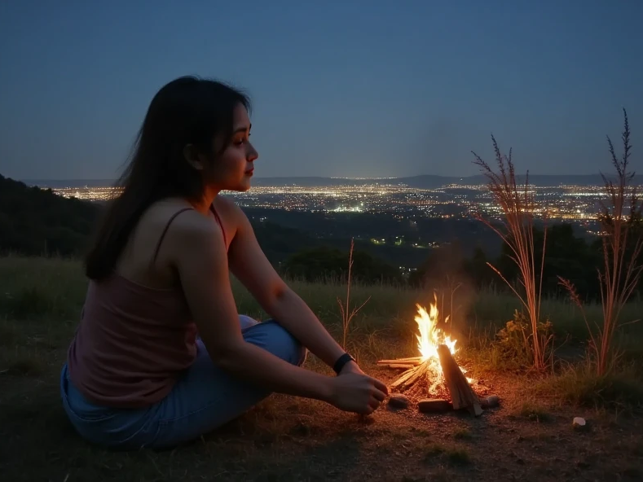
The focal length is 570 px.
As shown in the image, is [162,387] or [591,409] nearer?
[162,387]

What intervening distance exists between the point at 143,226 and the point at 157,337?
42 cm

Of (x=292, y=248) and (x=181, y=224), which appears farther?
(x=292, y=248)

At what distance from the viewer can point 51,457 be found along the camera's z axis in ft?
6.97

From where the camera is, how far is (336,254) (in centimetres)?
1637

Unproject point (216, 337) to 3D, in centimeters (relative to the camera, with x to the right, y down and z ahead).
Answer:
(-36, 34, 197)

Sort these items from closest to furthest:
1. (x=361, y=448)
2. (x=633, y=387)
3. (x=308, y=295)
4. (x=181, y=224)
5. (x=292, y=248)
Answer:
(x=181, y=224) < (x=361, y=448) < (x=633, y=387) < (x=308, y=295) < (x=292, y=248)

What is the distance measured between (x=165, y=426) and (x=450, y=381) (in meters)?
1.30

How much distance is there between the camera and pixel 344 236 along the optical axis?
54.3 ft

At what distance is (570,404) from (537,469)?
2.48ft

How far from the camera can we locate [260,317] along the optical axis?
4688mm

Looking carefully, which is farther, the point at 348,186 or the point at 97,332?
the point at 348,186

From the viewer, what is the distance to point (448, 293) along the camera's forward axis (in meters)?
5.07

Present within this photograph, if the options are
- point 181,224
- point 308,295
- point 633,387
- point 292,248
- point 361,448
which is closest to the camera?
point 181,224

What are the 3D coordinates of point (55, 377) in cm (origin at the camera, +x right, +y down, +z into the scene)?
(-144, 74, 308)

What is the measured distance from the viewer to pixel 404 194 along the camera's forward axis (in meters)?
13.8

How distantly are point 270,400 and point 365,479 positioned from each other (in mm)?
859

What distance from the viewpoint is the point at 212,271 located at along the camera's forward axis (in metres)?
1.88

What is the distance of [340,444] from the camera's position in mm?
2261

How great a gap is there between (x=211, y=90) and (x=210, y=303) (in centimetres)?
75

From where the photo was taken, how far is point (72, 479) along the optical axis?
197 cm

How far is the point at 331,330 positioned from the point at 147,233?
239 centimetres

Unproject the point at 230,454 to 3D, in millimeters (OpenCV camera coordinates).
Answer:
(-346, 812, 2153)
